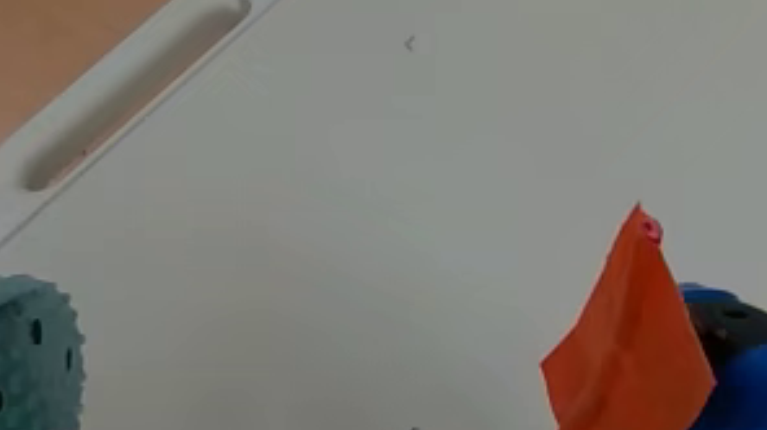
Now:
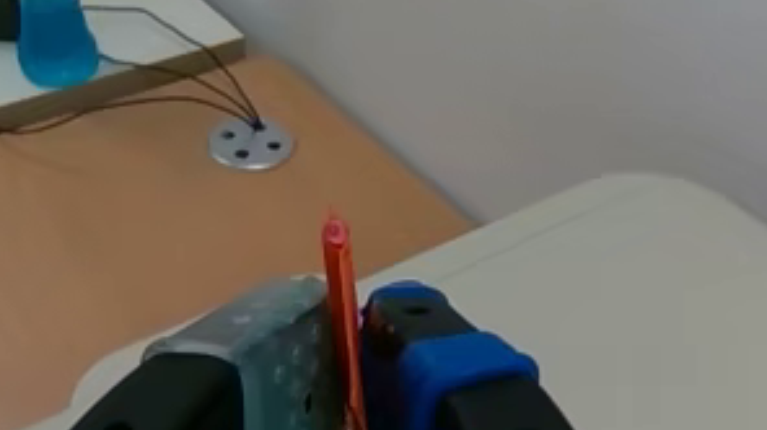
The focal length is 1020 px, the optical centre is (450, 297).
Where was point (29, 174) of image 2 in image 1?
out of view
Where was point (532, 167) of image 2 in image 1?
out of view
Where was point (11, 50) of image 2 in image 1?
out of view
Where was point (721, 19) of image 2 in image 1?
out of view
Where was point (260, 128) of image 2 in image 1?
out of view
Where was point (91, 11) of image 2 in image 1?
out of view
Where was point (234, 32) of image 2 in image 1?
out of view
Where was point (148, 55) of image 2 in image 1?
out of view
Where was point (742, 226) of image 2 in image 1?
out of view
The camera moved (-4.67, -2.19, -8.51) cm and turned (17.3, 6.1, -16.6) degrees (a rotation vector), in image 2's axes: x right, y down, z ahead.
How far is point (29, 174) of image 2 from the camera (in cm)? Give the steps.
Same point in image 1: out of view, so can't triangulate
Estimated depth: about 83.2 cm
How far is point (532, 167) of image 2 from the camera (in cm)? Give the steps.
Same point in image 1: out of view, so can't triangulate
Estimated depth: about 78.1 cm
